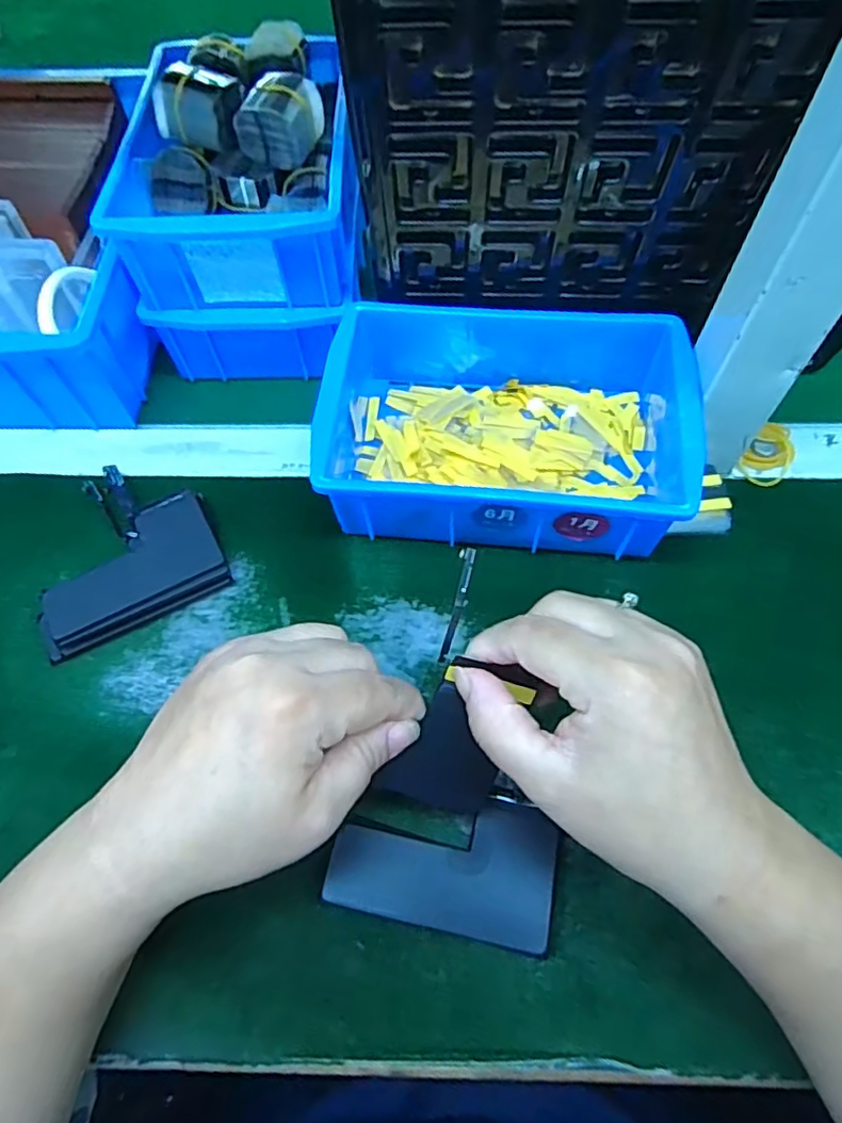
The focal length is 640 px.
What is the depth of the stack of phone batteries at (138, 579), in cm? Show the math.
Opposite edges: (39, 620), (218, 537)
Physical size ≈ 11.4 cm
Size in the image = √((218 − 39)² + (620 − 537)²) = 197 px
Distance from the camera = focal length × physical size ÷ size in the image = 640 × 11.4 ÷ 197 = 37.0 cm
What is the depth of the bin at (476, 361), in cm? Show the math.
Opposite edges: (311, 423), (706, 441)
Physical size ≈ 23.4 cm
Size in the image = √((706 − 311)² + (441 − 423)²) = 395 px
Distance from the camera = focal length × physical size ÷ size in the image = 640 × 23.4 ÷ 395 = 37.9 cm
